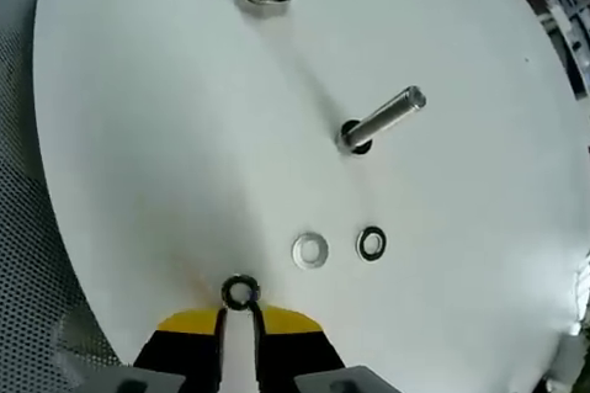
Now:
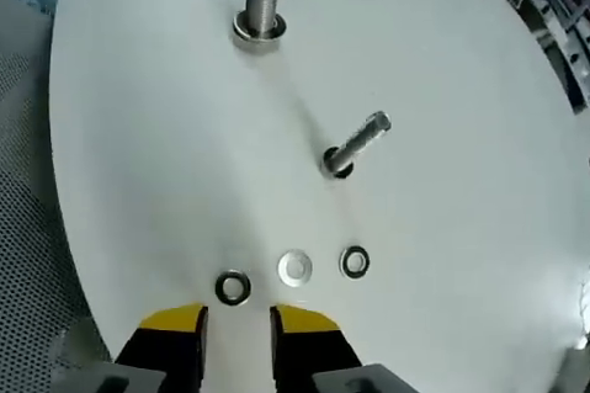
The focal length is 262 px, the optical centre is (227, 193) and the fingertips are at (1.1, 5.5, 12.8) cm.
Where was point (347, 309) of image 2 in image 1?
[359, 295]
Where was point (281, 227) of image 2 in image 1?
[294, 208]
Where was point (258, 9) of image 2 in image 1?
out of view
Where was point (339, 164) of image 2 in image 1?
[358, 139]
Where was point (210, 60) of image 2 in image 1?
[211, 25]
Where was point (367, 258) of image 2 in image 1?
[384, 238]
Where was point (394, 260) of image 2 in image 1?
[410, 241]
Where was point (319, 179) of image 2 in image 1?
[335, 155]
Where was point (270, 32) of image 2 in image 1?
out of view
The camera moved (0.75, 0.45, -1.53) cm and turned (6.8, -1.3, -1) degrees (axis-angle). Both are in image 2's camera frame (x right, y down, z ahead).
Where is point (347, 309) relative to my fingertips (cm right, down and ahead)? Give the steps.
Same point in image 1: (359, 295)
Lens distortion: too large to triangulate
Estimated depth ≈ 13.3 cm
Right of the camera ≈ 7.2 cm
Down from the camera ≈ 6.9 cm
From the fingertips = (right, down, depth) - fingertips = (7.2, 6.9, 13.3) - (1.1, 5.5, 12.8) = (6.1, 1.4, 0.5) cm
Would closing now pinch that exact spot? no
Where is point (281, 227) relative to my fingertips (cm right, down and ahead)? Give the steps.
Same point in image 1: (294, 208)
Lens distortion: small
Corrected for the turn = (294, 208) rotated by (-6.8, 1.3, 1) degrees = (301, 241)
Shift in x = 301 - 281 = 20 px
Pixels from centre = 301 - 227 = 74 px
Depth = (focal length * move right - pixels from centre * move ahead) / shift = (262 * 0.75 - 74 * (-1.53)) / 20 = (196.5 - (-113.22)) / 20 = 309.72 / 20 = 15.5 cm
Right of the camera = (x - centre x) * depth / focal length = (281 - 227) * 15.5 / 262 = 3.2 cm
Down from the camera = (y - centre y) * depth / focal length = (227 - 193) * 15.5 / 262 = 2.0 cm
From the fingertips = (right, down, depth) - fingertips = (3.2, 2.0, 15.5) - (1.1, 5.5, 12.8) = (2.1, -3.5, 2.7) cm
Would closing now pinch that exact spot? no
